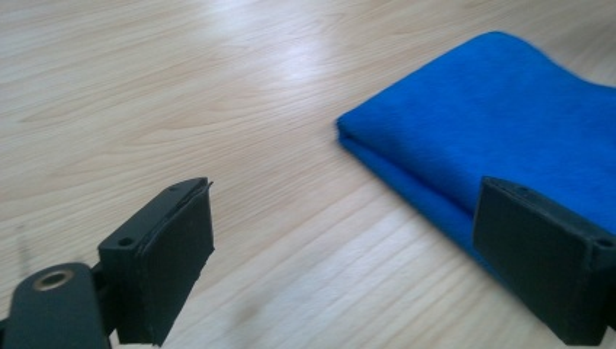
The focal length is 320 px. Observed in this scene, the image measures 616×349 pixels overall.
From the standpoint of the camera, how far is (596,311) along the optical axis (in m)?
0.062

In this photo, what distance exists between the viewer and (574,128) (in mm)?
178

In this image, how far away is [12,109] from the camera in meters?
0.200

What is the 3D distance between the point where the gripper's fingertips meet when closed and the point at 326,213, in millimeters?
51

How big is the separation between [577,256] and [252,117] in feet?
0.571

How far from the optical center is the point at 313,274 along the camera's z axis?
0.143 m

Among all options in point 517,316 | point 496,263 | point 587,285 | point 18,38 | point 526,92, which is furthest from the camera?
point 18,38

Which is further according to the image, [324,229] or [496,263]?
[324,229]

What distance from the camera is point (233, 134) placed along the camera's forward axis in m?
0.193

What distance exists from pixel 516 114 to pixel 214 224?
18.3 cm

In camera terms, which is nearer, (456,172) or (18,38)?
(456,172)

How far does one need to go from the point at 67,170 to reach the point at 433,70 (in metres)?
0.225

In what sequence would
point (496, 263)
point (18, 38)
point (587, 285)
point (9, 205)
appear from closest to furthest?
1. point (587, 285)
2. point (496, 263)
3. point (9, 205)
4. point (18, 38)

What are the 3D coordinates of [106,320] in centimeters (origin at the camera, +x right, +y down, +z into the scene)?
(-4.0, 2.9, 6.1)

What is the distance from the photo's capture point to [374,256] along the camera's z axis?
149 millimetres

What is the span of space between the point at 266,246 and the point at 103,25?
24.7 cm

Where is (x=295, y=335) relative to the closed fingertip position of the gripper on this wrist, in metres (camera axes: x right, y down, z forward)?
(-0.015, 0.058, 0.015)

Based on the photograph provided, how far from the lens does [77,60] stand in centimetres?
23.3

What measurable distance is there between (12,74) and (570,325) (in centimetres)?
32.1

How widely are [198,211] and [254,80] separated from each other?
0.517 ft

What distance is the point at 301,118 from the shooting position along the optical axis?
203mm

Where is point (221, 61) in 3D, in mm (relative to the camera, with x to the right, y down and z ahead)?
(-65, -85, 237)

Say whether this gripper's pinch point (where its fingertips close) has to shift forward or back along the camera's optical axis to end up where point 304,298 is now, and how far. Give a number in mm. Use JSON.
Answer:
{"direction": "forward", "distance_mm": 23}

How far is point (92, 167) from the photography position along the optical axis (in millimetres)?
175

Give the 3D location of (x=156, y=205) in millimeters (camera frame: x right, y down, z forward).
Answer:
(-38, 8, 79)

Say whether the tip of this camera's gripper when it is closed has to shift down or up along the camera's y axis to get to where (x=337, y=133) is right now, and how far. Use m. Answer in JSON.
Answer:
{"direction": "up", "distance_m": 0.032}
